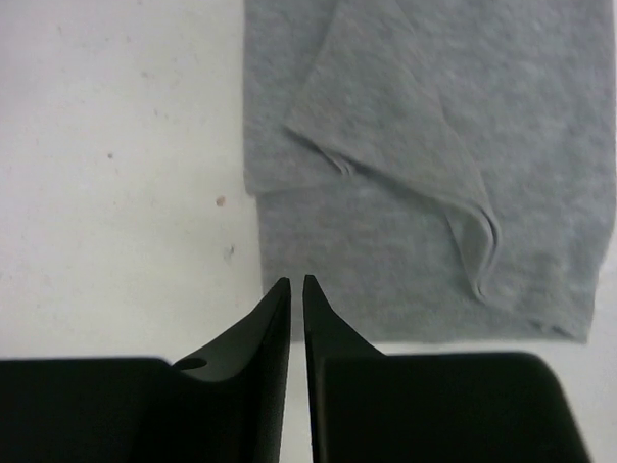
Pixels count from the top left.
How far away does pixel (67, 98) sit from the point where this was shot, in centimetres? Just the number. 22.2
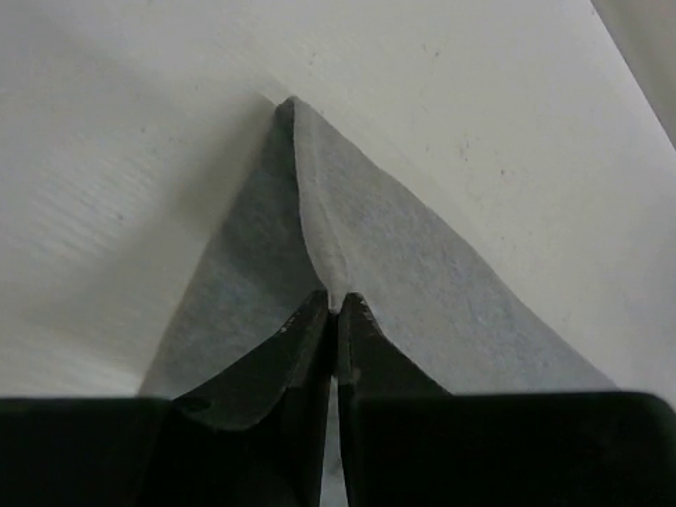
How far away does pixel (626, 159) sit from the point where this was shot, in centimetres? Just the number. 48.5
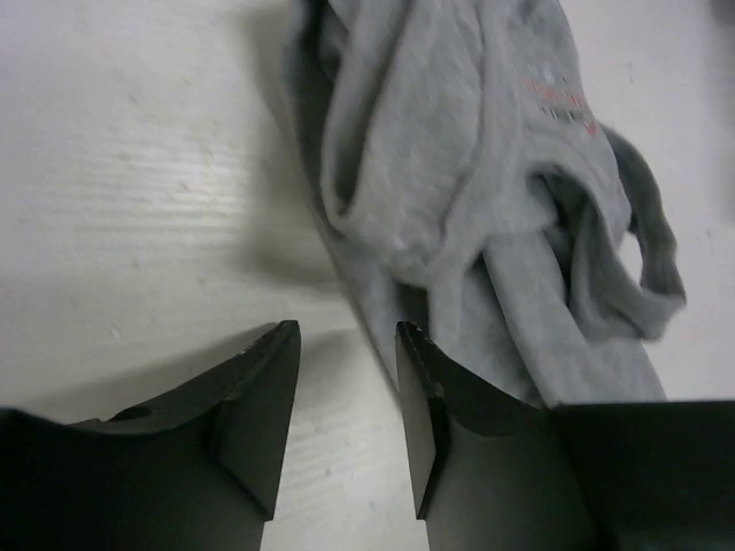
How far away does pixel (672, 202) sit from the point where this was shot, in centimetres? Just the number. 30.1
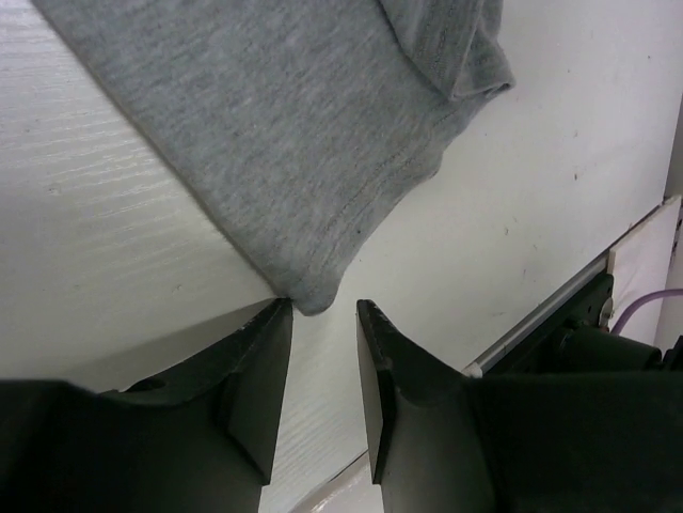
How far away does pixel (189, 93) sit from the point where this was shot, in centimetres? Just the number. 11.6
